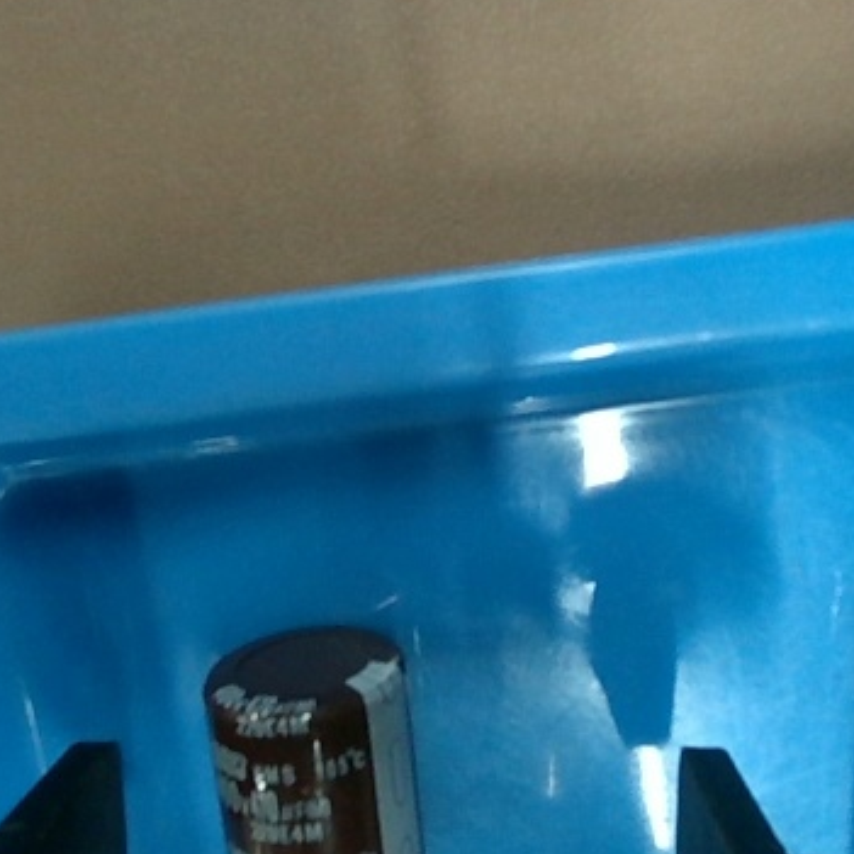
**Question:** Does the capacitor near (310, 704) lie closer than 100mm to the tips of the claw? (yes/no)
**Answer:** yes

